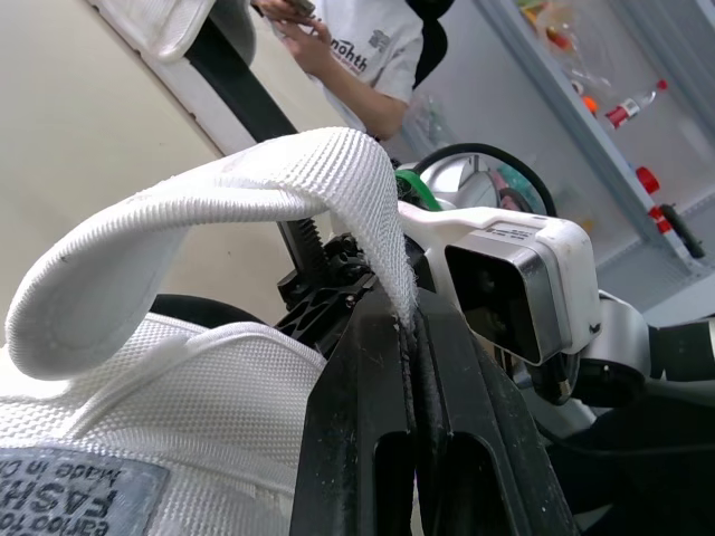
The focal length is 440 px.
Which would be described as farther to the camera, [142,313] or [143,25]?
[143,25]

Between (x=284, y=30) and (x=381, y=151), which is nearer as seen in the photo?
(x=381, y=151)

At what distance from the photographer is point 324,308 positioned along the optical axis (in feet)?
0.528

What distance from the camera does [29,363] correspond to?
7.7 centimetres

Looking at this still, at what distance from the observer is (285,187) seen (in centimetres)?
6.5

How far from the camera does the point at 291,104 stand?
0.469 meters

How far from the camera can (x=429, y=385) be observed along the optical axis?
0.066 m

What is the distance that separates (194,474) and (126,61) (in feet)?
0.886

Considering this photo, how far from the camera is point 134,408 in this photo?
0.283 ft

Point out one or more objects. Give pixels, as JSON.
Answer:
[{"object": "white strap", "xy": [223, 190]}]

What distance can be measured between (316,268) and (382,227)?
10.3cm

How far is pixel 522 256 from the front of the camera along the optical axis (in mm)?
133

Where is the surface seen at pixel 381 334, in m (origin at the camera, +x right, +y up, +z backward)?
(0.004, -0.011, -0.073)

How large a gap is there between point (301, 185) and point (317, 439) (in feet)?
0.119

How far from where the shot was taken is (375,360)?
68mm

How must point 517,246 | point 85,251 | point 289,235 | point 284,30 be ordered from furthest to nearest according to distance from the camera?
point 284,30
point 289,235
point 517,246
point 85,251

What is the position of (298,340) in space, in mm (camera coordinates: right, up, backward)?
(-20, -24, -151)

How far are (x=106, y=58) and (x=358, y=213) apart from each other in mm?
260
